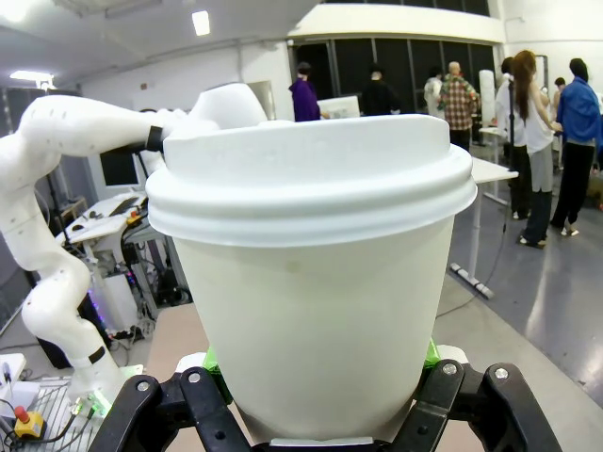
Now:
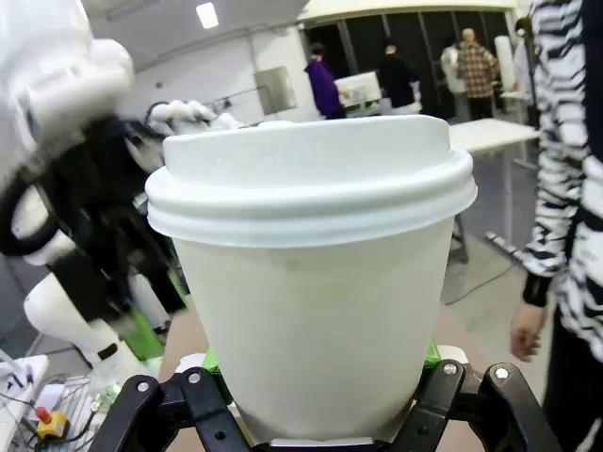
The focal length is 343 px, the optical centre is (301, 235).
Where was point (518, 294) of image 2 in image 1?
[480, 324]
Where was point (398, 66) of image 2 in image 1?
[382, 92]
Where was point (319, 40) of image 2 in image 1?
[307, 59]
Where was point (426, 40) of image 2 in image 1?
[411, 68]
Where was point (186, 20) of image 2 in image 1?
[180, 25]
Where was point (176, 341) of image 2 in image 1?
[158, 353]
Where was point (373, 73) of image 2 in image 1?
[355, 97]
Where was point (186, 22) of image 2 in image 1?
[179, 26]
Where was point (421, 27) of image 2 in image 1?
[409, 55]
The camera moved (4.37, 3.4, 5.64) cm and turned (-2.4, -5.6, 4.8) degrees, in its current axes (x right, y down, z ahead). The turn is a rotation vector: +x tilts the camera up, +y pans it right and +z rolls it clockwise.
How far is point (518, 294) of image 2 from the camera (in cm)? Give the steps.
Same point in image 1: (480, 324)
Lens distortion: too large to triangulate
Depth: about 175.4 cm
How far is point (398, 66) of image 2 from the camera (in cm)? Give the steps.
Same point in image 1: (382, 92)
Lens distortion: too large to triangulate
Depth: about 377.8 cm
